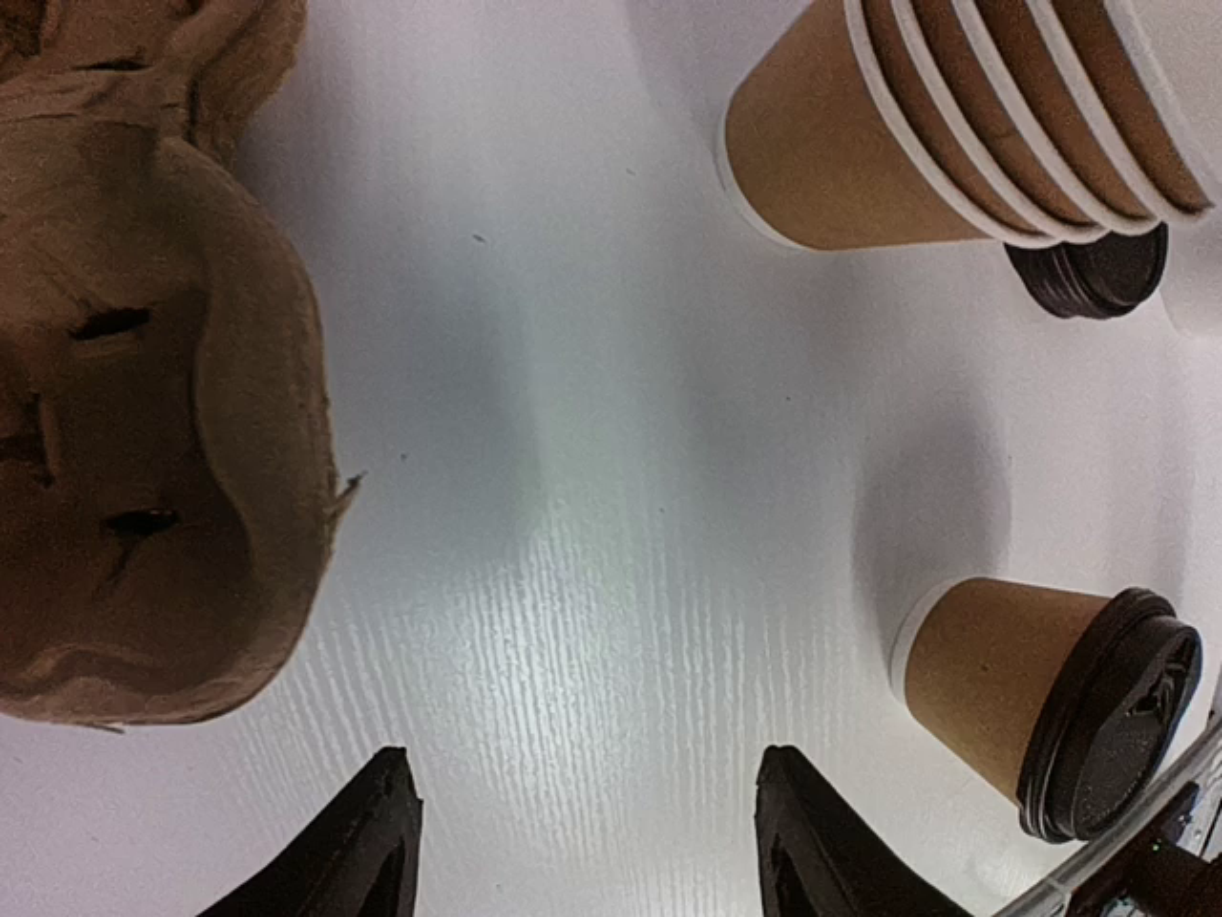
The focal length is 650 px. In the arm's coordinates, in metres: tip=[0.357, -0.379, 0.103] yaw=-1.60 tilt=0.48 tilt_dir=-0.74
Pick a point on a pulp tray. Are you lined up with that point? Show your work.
Pulp tray: at (153, 419)
Going straight down, the gripper lands at: (485, 602)
Gap right in the image ≈ -0.083 m
Gap up in the image ≈ 0.057 m
Image right, in the arm's axes = (cos(yaw), sin(yaw)) = (cos(-1.60), sin(-1.60)) = (-0.029, -1.000)
Image up, in the arm's axes = (-sin(yaw), cos(yaw)) = (1.000, -0.029)
Move = gap right × image right + gap up × image up = -0.083 × (-0.029, -1.000) + 0.057 × (1.000, -0.029) = (0.059, 0.081) m
Target = tip + move = (0.357, -0.379) + (0.059, 0.081) = (0.416, -0.298) m
Distance to move = √(0.059² + 0.081²) = 0.100 m
Lined up (within 0.02 m)? 0.100 ≥ 0.02, so no
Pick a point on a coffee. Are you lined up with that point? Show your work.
Coffee: at (1051, 709)
Going straight down, the gripper lands at: (485, 602)
Gap right in the image ≈ 0.143 m
Gap up in the image ≈ -0.027 m
Image right, in the arm's axes = (cos(yaw), sin(yaw)) = (cos(-1.60), sin(-1.60)) = (-0.029, -1.000)
Image up, in the arm's axes = (-sin(yaw), cos(yaw)) = (1.000, -0.029)
Move = gap right × image right + gap up × image up = 0.143 × (-0.029, -1.000) + (-0.027) × (1.000, -0.029) = (-0.031, -0.142) m
Target = tip + move = (0.357, -0.379) + (-0.031, -0.142) = (0.326, -0.521) m
Distance to move = √((-0.031)² + (-0.142)²) = 0.145 m
Lined up (within 0.02 m)? 0.145 ≥ 0.02, so no
